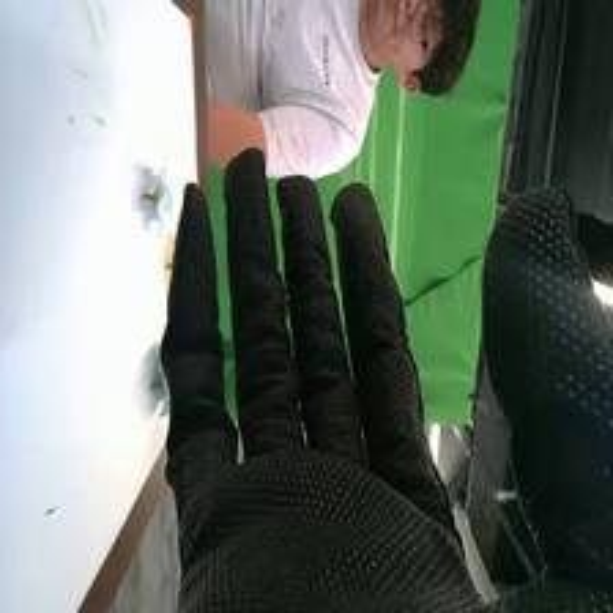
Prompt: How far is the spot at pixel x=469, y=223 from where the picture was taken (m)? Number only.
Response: 1.44

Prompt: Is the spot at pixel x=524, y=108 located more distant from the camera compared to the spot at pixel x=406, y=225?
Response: Yes.

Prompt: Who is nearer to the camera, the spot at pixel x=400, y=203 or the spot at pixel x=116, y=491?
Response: spot at pixel x=116, y=491

